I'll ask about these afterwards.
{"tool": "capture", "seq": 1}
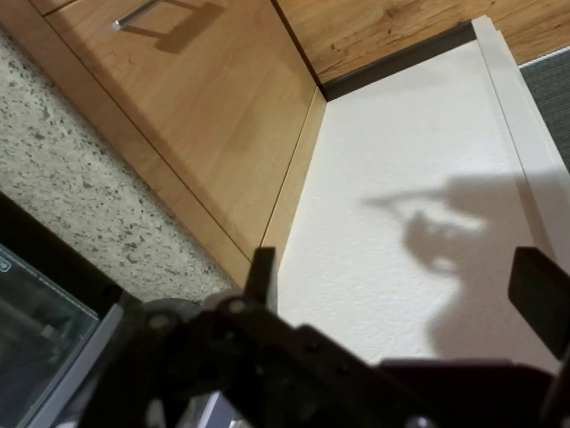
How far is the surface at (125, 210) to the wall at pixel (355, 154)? Approx. 49.7 cm
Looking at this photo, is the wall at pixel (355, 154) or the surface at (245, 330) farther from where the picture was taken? The wall at pixel (355, 154)
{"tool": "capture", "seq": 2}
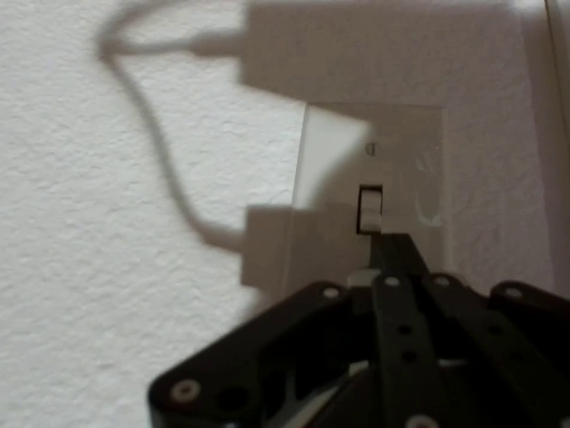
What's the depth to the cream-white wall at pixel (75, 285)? Approx. 19.4 cm
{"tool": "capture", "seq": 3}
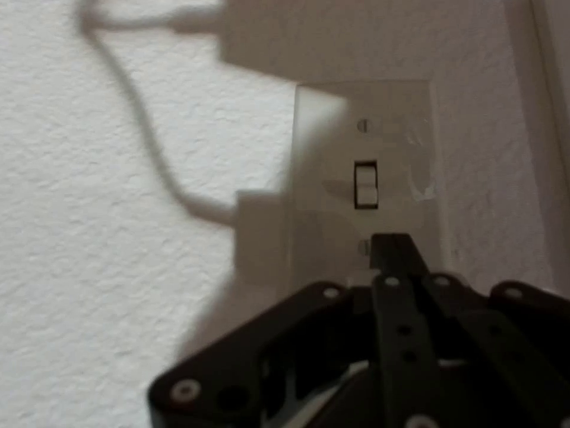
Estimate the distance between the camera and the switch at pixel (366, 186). Approx. 19.1 cm
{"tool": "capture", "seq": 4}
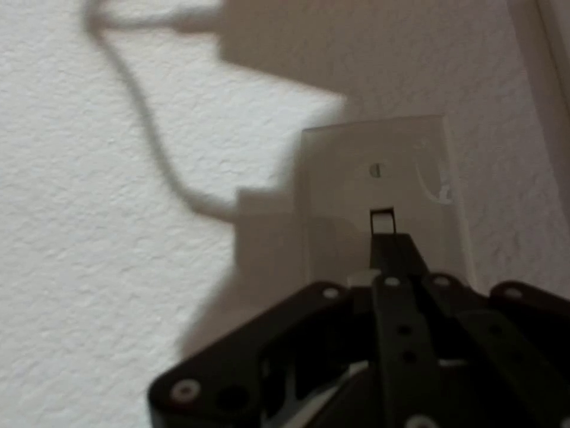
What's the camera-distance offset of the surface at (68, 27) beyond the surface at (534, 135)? Approx. 8.6 cm
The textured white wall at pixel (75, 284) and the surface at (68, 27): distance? Approx. 16.3 cm
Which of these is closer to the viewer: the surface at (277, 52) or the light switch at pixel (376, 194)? The light switch at pixel (376, 194)
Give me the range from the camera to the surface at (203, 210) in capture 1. Approx. 56.8 cm
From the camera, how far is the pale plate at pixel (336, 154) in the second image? Approx. 20.0 cm
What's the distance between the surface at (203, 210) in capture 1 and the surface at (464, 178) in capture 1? Approx. 37.9 cm
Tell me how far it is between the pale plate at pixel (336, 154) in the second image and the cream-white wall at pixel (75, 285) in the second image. Approx. 12.8 cm
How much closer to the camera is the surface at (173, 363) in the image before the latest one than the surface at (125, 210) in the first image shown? 29.0 cm
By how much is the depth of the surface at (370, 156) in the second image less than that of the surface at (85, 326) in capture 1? 30.2 cm
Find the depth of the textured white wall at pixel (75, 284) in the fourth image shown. Approx. 20.7 cm
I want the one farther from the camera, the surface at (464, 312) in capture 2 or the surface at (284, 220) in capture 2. The surface at (284, 220) in capture 2
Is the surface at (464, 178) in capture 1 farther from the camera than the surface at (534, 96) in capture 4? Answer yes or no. Yes
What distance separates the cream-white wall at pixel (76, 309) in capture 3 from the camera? Approx. 19.5 cm
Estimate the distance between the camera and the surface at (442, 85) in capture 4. Approx. 20.5 cm
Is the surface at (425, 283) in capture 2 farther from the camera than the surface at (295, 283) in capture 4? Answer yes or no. No
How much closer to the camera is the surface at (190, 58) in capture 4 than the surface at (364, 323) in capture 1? 27.8 cm
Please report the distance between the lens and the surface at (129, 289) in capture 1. Approx. 55.0 cm
